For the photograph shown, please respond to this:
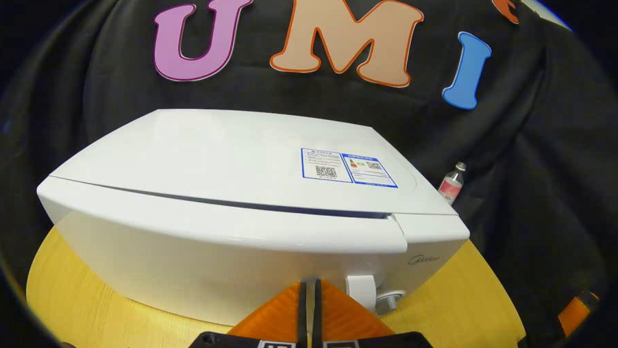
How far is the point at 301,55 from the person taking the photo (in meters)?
0.442

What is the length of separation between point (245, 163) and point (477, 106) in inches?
27.28

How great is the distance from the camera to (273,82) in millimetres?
488

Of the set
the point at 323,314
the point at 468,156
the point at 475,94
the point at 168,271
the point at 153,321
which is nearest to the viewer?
the point at 323,314

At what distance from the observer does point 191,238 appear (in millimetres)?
104

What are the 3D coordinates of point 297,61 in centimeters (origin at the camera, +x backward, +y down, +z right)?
(-45.2, -30.2, -2.8)

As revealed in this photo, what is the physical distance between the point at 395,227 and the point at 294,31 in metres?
0.508

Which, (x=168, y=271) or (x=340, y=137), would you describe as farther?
(x=340, y=137)

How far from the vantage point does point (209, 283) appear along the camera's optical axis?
0.133 meters

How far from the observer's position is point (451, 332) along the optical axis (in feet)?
0.717

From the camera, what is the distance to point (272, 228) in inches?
4.59

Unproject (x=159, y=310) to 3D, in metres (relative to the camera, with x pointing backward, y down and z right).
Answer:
(-0.198, 0.216, -0.218)

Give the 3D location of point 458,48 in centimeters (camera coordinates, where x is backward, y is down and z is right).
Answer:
(-40.9, -41.4, 41.7)

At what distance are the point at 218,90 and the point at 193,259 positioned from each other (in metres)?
0.516

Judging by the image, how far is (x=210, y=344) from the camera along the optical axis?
0.054 meters

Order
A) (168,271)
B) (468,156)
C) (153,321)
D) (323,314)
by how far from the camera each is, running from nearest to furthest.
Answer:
(323,314), (168,271), (153,321), (468,156)

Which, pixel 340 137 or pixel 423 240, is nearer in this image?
pixel 423 240

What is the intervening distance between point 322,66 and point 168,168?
444mm

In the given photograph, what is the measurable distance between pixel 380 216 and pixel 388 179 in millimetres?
56

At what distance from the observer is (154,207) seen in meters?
0.110

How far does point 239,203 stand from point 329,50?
0.470m

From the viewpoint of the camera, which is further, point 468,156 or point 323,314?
point 468,156

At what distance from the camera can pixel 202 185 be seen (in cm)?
13.8
